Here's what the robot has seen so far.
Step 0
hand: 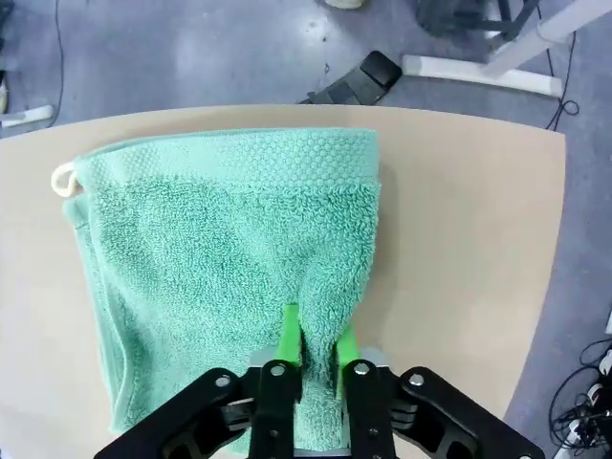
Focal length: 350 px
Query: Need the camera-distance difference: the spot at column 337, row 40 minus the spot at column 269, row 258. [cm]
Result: About 77.6cm
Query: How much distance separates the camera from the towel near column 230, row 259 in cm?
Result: About 15.1cm
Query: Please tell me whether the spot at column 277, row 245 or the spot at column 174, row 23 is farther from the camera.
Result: The spot at column 174, row 23
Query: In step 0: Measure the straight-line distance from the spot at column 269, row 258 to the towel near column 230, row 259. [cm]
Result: About 2.0cm
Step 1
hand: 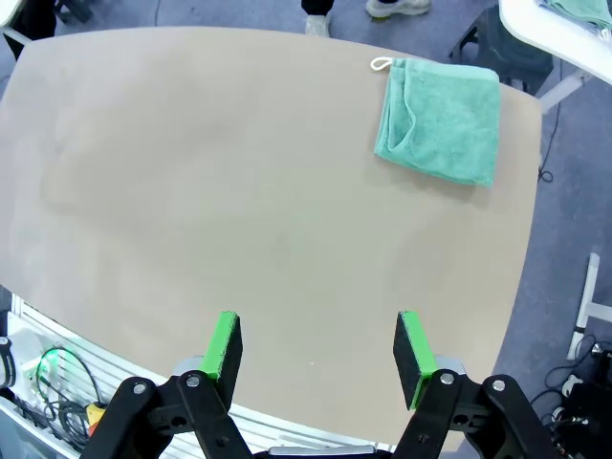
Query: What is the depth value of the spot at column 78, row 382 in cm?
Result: About 68.0cm
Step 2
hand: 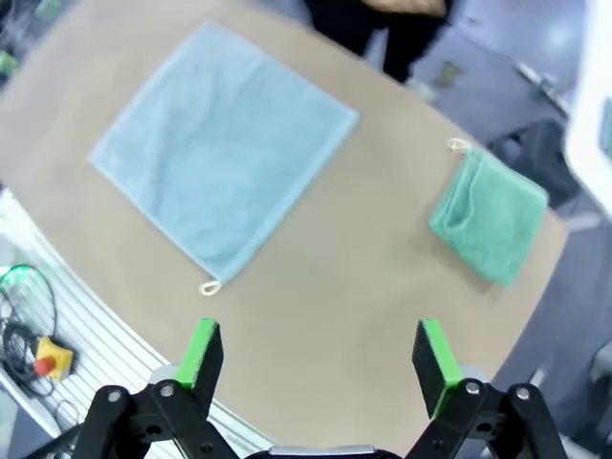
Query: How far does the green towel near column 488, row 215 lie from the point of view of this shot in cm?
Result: About 50.0cm
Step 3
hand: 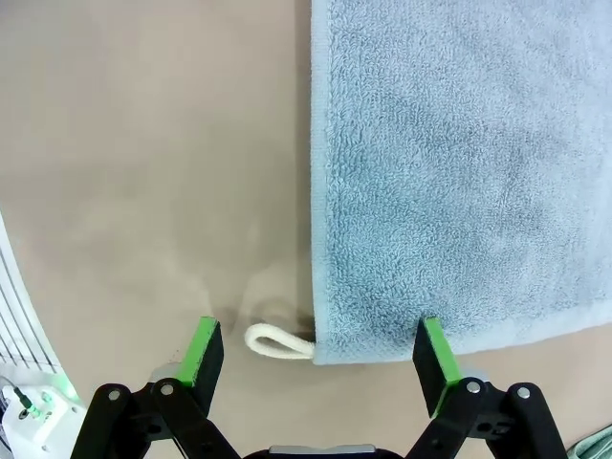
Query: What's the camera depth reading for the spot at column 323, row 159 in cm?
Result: About 12.2cm
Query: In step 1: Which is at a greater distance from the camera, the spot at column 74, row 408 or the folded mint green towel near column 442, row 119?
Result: The spot at column 74, row 408
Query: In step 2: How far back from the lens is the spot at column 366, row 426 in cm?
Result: About 49.2cm
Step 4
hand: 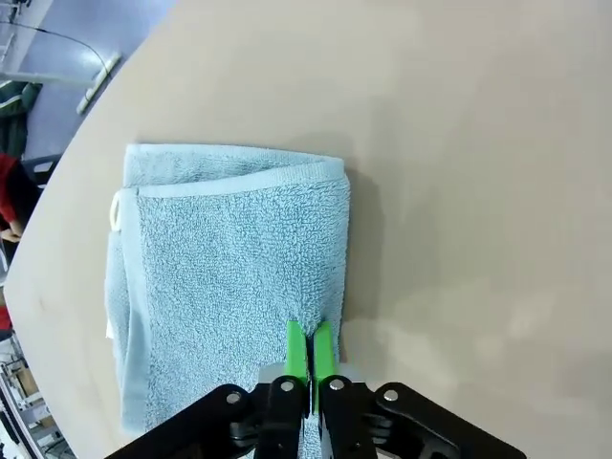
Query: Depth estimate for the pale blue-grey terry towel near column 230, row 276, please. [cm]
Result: About 17.3cm
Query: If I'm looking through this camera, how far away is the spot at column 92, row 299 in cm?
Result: About 29.3cm
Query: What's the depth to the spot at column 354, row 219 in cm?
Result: About 15.8cm
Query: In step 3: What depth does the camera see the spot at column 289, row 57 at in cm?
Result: About 10.9cm
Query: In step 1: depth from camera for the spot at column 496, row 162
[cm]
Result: About 46.3cm
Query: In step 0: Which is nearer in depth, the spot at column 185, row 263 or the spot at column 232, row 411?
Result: The spot at column 232, row 411
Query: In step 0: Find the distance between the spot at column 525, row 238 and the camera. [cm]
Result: About 14.9cm
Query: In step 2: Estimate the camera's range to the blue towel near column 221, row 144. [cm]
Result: About 53.0cm
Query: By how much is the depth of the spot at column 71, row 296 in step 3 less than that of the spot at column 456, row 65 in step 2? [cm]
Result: 137.4cm
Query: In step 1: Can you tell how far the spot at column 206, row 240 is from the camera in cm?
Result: About 50.7cm
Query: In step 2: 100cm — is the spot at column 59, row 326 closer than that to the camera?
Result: Yes
